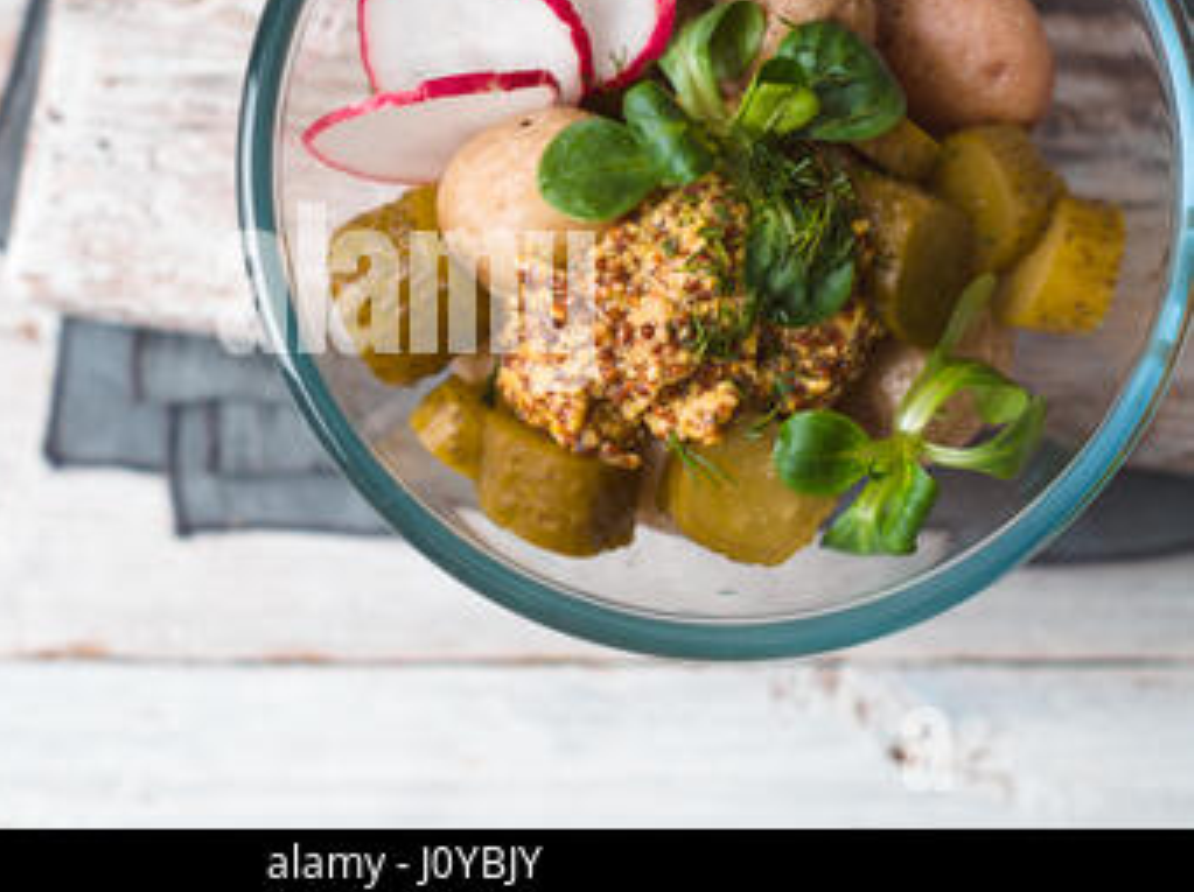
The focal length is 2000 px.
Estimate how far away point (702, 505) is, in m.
0.345
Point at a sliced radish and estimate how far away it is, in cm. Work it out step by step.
Pixel: (425, 124)
Edge pixels: (309, 152), (558, 85)
Span in the image = sqrt((558 - 309)^2 + (152 - 85)^2) = 258 px
Physical span: about 4.5 cm
Depth = focal length * physical span / span in the image = 2000 * 4.5 / 258 = 34.9 cm
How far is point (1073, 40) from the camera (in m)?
0.391
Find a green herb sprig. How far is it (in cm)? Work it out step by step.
Pixel: (744, 145)
Edge pixels: (554, 138), (891, 127)
Span in the image = sqrt((891 - 554)^2 + (138 - 127)^2) = 337 px
Physical span: about 5.5 cm
Depth = focal length * physical span / span in the image = 2000 * 5.5 / 337 = 32.6 cm
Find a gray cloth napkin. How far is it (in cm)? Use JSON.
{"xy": [169, 372], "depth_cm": 44.5}
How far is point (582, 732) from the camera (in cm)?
45.4
